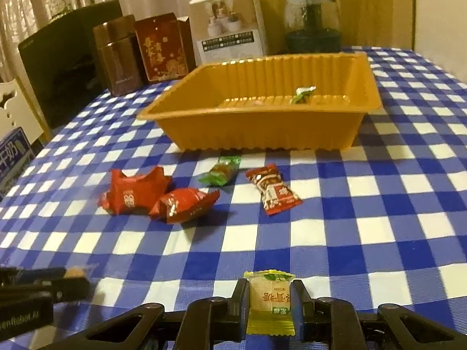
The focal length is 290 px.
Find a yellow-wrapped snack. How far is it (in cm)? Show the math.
Pixel: (270, 300)
Edge pixels: (268, 270), (270, 336)
Apparent span = √((270 − 268)² + (336 − 270)²) = 66 px
Real span ≈ 3.1 cm
Distance = focal length × real span / apparent span = 290 × 3.1 / 66 = 13.6 cm
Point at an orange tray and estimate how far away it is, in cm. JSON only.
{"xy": [254, 129], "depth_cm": 30.1}
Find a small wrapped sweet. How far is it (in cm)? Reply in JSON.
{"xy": [304, 93], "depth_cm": 36.1}
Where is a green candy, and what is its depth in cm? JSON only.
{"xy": [221, 173], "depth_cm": 28.1}
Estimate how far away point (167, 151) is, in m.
0.362
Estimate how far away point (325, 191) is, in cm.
26.1
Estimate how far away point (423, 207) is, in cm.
23.1
